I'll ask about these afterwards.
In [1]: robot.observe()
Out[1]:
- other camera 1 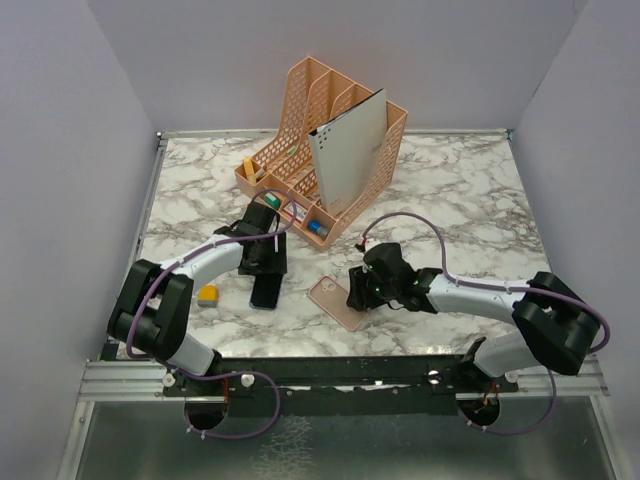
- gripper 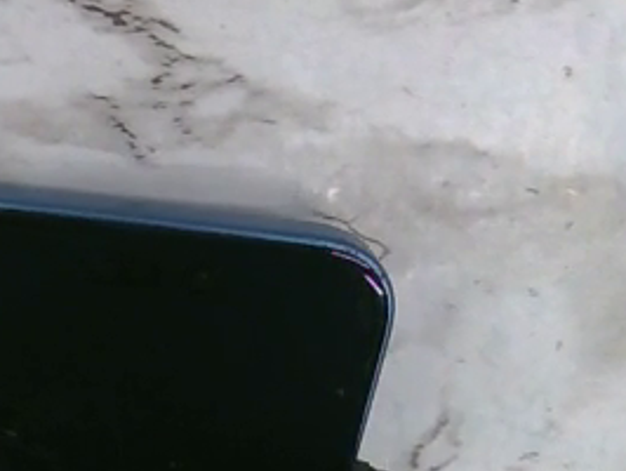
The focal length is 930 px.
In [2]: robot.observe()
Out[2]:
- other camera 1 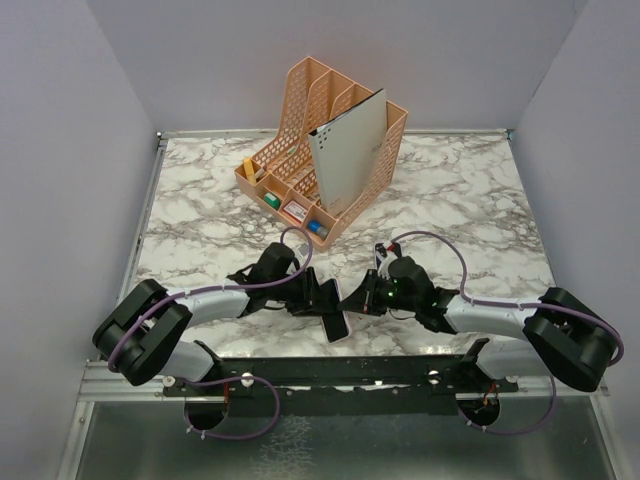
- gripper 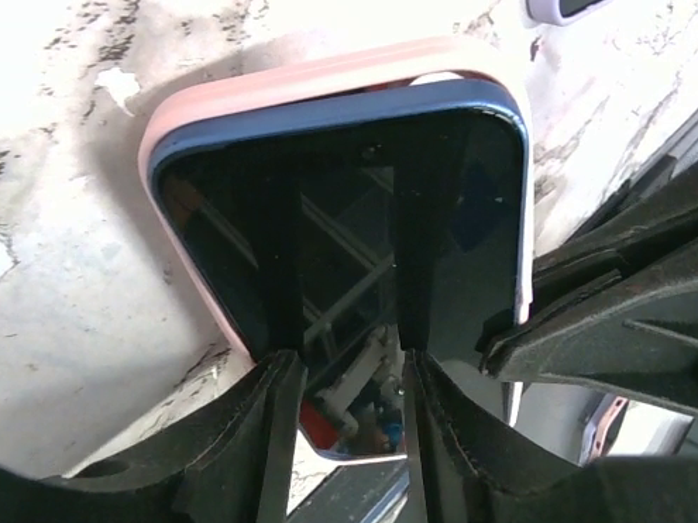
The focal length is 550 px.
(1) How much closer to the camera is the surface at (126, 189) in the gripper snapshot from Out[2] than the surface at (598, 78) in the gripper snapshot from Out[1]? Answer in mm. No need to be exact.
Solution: 36
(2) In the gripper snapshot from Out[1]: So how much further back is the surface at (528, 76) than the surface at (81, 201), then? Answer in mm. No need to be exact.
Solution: 21
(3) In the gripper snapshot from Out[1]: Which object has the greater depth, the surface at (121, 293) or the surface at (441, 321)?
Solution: surface at (441, 321)
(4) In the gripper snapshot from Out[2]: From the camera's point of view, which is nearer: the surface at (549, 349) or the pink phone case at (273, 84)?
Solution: pink phone case at (273, 84)
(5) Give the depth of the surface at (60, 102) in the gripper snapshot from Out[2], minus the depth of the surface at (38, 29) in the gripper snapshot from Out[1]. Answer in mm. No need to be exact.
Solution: -24
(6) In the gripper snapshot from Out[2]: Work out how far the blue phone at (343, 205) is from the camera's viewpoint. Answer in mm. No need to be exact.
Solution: 110
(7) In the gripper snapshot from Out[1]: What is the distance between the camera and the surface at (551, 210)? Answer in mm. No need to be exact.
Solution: 157
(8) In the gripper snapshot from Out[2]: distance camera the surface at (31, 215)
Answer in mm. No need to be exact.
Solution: 104
